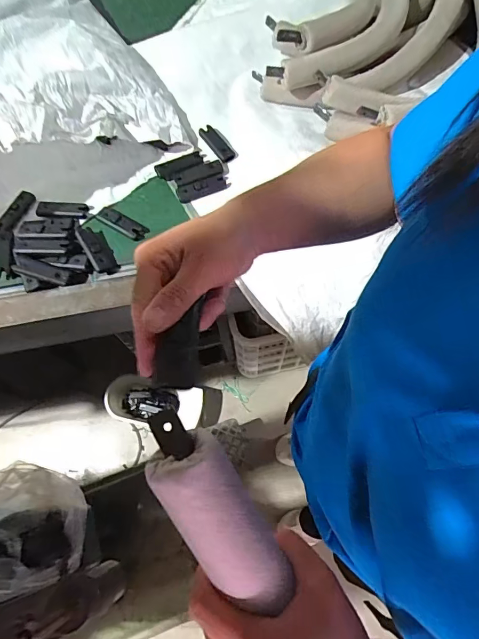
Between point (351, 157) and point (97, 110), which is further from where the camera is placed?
point (97, 110)

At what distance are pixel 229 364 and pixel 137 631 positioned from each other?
2.587 ft

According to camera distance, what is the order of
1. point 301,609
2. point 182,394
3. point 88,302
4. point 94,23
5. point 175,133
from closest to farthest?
point 301,609
point 88,302
point 175,133
point 94,23
point 182,394

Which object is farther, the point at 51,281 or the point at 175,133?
the point at 175,133

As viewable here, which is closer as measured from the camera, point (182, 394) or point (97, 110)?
point (97, 110)

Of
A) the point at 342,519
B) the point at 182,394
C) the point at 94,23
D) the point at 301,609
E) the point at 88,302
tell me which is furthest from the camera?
the point at 182,394

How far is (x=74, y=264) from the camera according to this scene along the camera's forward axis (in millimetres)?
619

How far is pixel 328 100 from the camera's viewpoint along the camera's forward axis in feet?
2.208

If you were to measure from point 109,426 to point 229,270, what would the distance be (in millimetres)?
1230

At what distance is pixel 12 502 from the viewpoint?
0.492 metres

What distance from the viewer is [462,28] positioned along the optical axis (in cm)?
74.7

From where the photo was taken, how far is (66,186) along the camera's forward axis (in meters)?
0.685

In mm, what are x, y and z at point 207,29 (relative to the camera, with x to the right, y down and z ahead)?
(-67, -609, 877)

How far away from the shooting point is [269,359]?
131.5cm

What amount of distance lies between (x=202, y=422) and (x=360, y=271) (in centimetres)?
93.6

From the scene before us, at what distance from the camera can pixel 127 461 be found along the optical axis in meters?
1.336

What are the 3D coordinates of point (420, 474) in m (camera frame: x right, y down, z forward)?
(0.096, 0.082, 0.222)

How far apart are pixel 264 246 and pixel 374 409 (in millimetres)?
162

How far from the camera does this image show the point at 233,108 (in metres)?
0.758

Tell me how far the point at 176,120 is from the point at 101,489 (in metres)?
1.045

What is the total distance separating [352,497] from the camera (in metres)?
0.304

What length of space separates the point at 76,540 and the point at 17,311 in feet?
1.039

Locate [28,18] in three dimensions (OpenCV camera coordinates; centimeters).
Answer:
(-37.2, -53.0, 73.4)
